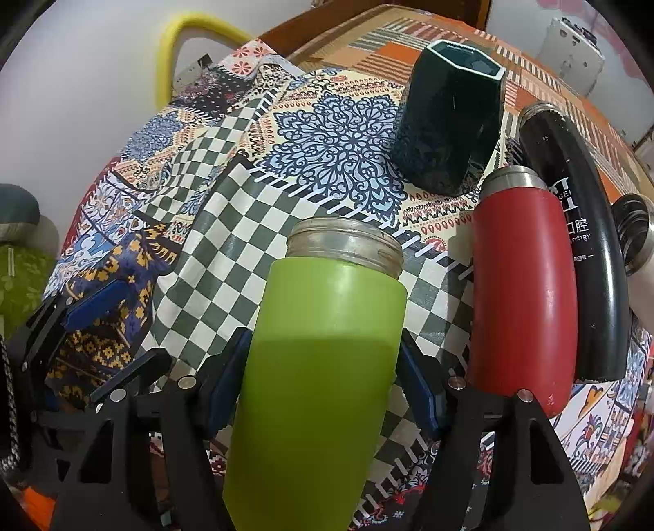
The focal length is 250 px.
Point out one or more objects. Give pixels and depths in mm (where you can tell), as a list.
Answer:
- black bottle [572,228]
- lime green cup [322,351]: 81 mm
- dark green faceted cup [449,119]: 103 mm
- red bottle [519,286]: 81 mm

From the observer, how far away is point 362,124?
0.181 m

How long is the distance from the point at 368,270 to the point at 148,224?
241 mm

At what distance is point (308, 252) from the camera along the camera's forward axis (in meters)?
0.096

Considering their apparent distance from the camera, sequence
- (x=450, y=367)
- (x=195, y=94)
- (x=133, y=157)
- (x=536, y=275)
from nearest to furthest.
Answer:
(x=536, y=275)
(x=450, y=367)
(x=133, y=157)
(x=195, y=94)

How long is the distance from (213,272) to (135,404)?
0.105 meters

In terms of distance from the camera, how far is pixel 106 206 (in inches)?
10.29

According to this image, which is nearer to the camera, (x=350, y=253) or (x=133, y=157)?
(x=350, y=253)

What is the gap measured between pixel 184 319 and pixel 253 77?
1.576 ft

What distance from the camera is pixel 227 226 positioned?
161 millimetres

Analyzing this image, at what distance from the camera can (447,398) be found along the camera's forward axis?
68 mm

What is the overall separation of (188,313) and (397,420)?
0.140m

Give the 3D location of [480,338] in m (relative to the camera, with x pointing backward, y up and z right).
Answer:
(-0.093, -0.030, 0.071)

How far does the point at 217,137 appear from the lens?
224 mm

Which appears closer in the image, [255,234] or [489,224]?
[489,224]

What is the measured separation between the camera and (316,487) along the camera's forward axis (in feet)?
0.219

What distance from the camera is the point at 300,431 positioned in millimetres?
73

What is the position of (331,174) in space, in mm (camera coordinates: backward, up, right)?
(-169, 68, 8)
